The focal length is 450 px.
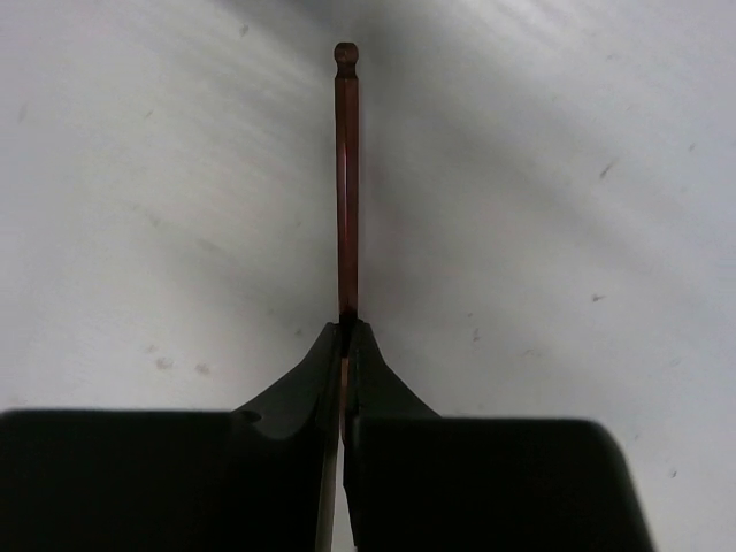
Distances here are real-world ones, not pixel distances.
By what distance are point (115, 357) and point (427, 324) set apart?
0.12 meters

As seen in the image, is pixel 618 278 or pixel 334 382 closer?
pixel 334 382

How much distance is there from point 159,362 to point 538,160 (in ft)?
0.48

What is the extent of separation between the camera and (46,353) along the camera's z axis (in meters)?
0.17

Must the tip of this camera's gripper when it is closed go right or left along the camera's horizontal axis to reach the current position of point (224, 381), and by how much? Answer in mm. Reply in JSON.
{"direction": "left", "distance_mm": 48}

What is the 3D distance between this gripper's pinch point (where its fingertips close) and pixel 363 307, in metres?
0.01

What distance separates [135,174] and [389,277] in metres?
0.08

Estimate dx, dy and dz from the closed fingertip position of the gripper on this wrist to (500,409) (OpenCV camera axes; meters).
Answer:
(0.056, 0.031, 0.020)

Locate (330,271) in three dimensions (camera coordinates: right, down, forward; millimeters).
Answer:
(-12, -3, 144)

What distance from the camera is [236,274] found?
5.77 inches

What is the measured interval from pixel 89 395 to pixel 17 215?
7.7cm

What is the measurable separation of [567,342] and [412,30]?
4.26 inches

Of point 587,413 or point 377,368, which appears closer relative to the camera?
point 377,368

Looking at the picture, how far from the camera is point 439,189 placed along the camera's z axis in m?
0.13

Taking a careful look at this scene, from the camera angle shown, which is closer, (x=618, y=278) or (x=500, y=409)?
(x=618, y=278)

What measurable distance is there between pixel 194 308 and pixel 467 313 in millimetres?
92

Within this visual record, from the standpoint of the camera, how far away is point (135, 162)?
129 millimetres

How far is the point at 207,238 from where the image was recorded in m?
0.14

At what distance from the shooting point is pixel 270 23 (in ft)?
0.36

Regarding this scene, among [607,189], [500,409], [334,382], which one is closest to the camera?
[334,382]

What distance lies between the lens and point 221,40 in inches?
4.41

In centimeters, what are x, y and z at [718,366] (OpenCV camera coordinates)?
(12.0, 2.9, 15.3)

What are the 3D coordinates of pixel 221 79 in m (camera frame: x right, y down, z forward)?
(-0.038, -0.053, 0.117)

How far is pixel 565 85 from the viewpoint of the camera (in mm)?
112

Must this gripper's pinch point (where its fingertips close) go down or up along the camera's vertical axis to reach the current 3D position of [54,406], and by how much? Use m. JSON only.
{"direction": "down", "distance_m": 0.035}

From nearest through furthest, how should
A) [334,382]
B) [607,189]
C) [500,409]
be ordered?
[334,382] < [607,189] < [500,409]

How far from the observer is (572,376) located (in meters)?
0.16
